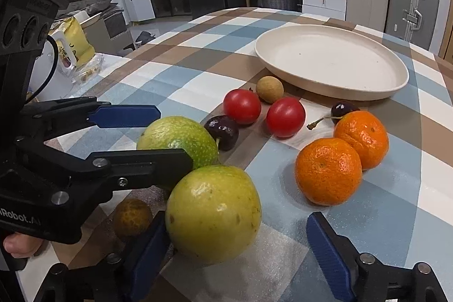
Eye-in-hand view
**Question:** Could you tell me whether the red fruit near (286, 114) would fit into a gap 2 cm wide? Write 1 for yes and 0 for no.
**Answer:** 0

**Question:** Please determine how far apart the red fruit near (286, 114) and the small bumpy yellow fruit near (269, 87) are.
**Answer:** Around 5.6 cm

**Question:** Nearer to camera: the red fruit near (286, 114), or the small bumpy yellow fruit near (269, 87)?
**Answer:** The red fruit

